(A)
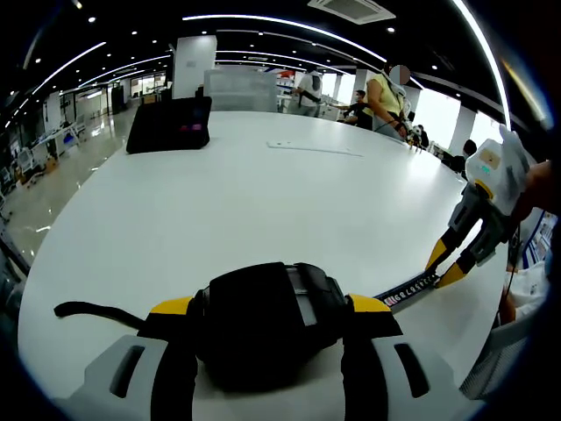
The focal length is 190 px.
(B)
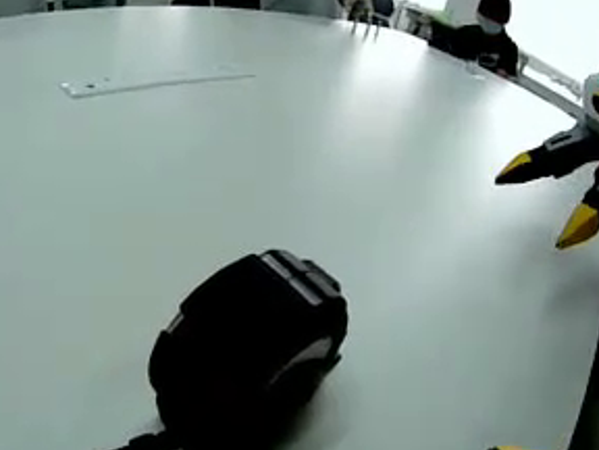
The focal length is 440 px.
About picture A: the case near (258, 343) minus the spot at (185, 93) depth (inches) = -150
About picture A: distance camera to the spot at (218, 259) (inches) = 7
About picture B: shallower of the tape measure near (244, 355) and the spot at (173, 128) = tape measure near (244, 355)
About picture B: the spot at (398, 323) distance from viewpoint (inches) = 12
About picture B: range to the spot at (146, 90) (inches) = 21
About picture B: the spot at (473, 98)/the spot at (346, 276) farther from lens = spot at (473, 98)
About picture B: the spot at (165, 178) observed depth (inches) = 15
